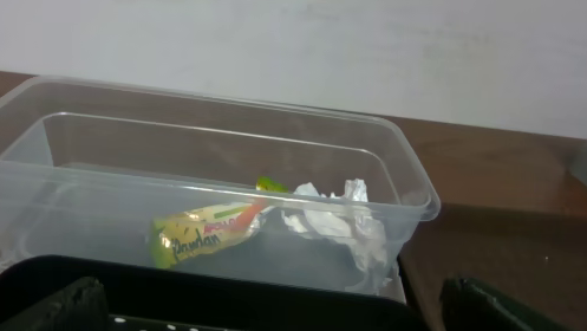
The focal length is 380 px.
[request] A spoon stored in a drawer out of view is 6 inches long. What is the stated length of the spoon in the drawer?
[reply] 6 inches
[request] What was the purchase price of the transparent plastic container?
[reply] The price of the container cannot be determined from the photo.
[request] What's the range from the camera to the tissue located at <334, 221>?
[reply] About 9.8 in.
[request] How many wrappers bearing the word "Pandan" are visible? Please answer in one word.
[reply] One
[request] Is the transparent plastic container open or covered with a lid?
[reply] The transparent plastic container is open.
[request] Say the depth of point <64, 180>.
[reply] About 8.8 in.
